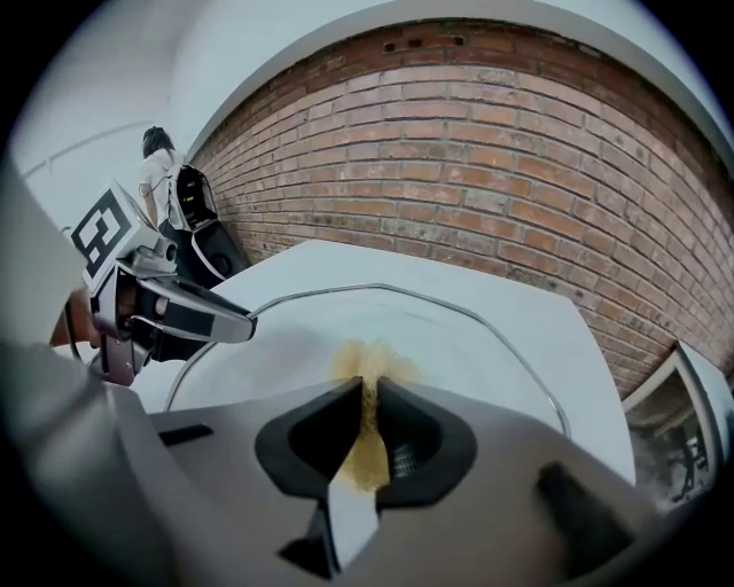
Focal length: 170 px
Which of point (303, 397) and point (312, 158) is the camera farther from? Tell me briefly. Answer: Probably point (312, 158).
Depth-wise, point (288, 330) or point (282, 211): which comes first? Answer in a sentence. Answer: Point (288, 330) is in front.
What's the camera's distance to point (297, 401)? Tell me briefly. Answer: About 7 cm from the camera.
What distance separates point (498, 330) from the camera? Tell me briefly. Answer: About 24 cm from the camera.
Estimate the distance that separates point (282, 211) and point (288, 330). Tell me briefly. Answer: Roughly 77 cm.
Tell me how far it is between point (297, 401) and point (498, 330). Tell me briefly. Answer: Roughly 30 cm.
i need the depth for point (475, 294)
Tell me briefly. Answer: Estimated at 32 cm.
